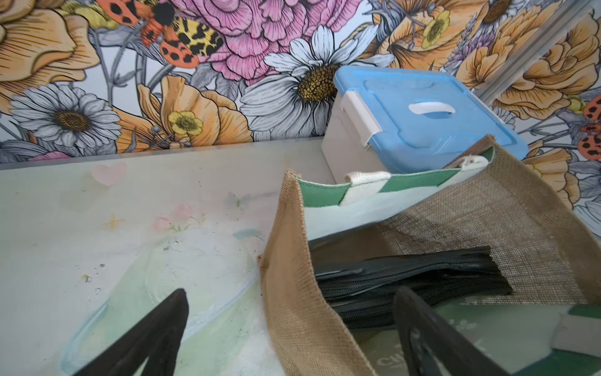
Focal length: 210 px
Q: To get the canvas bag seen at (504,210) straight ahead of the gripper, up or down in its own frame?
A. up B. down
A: B
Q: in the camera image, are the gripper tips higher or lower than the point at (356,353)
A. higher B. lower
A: A
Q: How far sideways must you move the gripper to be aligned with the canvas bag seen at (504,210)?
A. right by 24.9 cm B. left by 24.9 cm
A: A
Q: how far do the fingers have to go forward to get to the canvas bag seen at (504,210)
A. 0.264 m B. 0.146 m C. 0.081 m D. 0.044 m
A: B
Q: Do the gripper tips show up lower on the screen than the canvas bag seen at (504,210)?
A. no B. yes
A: B
